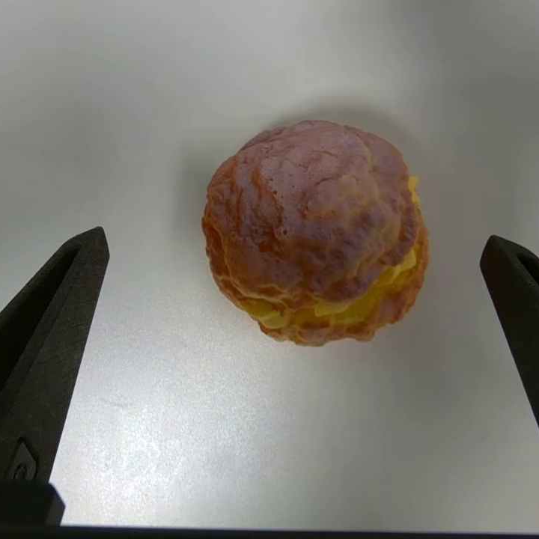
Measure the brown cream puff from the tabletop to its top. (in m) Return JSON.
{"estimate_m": 0.061}

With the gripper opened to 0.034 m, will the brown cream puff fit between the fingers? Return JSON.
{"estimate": false}

